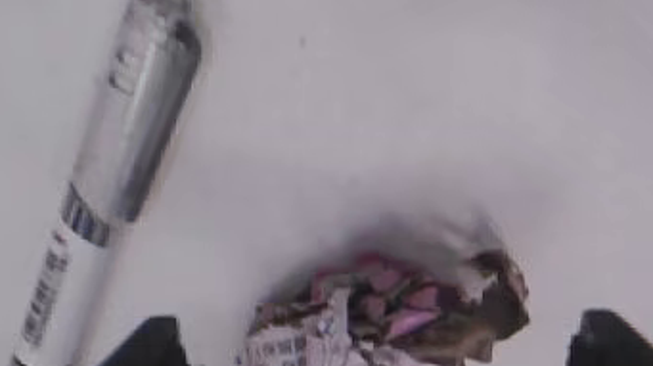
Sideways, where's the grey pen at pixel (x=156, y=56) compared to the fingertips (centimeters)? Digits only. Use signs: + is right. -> -3.9
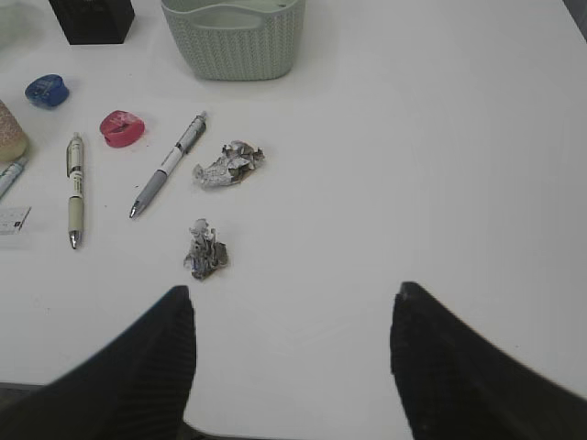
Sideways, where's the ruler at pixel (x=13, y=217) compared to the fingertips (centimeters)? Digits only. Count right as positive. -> -23.9
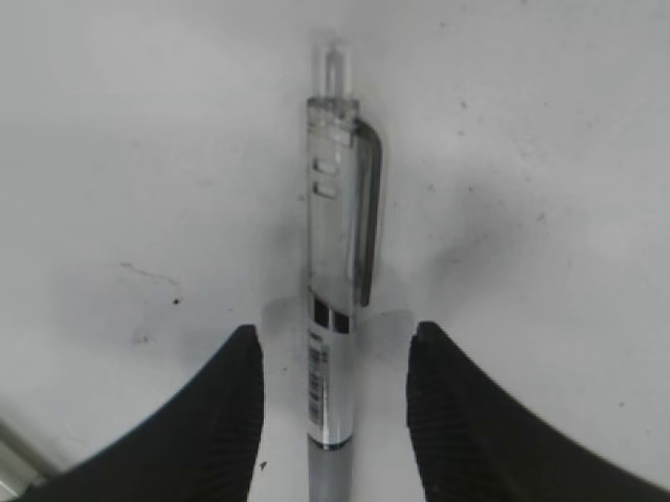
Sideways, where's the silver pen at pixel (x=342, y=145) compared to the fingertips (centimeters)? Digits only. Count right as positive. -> +0.2
